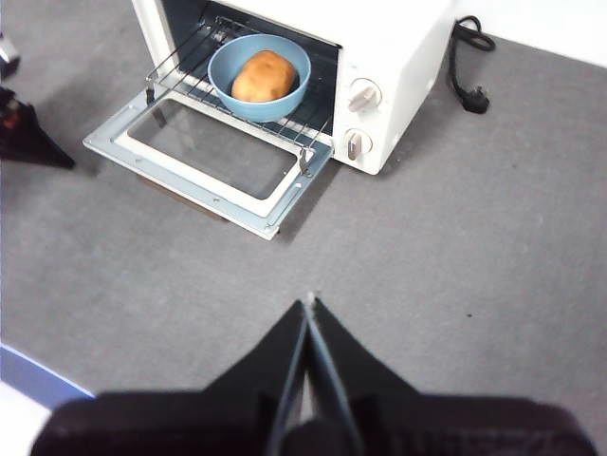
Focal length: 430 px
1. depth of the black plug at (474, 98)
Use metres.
0.656 metres
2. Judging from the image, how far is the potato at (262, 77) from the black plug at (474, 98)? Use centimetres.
34.8 centimetres
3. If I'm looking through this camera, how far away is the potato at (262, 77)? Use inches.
19.4 inches
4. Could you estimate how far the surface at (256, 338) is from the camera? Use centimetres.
47.6 centimetres
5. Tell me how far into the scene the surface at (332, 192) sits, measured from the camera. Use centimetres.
58.1 centimetres
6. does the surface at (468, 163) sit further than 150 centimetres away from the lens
No
